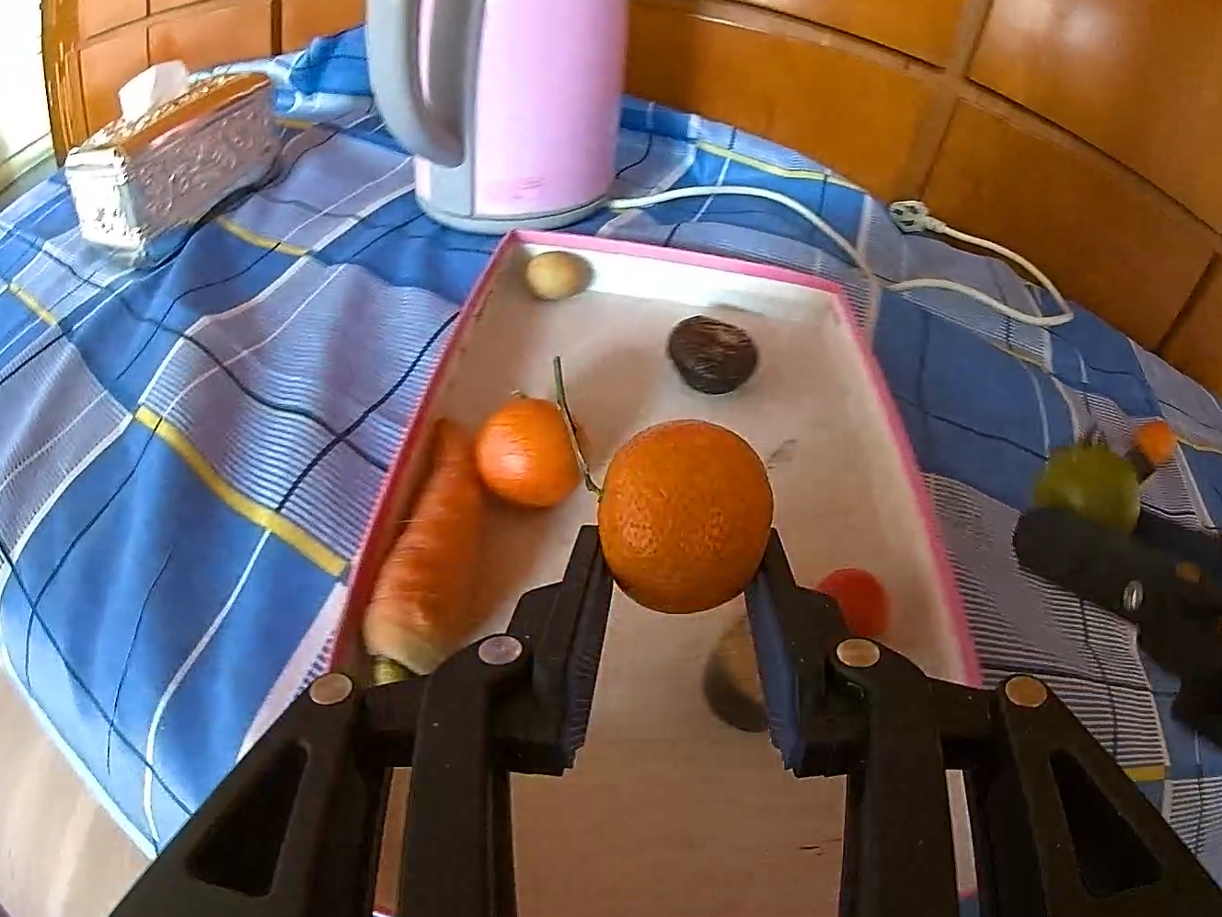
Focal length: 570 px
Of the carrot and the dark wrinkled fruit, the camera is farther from the dark wrinkled fruit.
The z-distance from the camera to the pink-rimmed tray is 23 cm.
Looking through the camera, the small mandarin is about 18 cm away.
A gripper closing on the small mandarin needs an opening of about 3 cm.
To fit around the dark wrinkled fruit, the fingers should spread 4 cm.
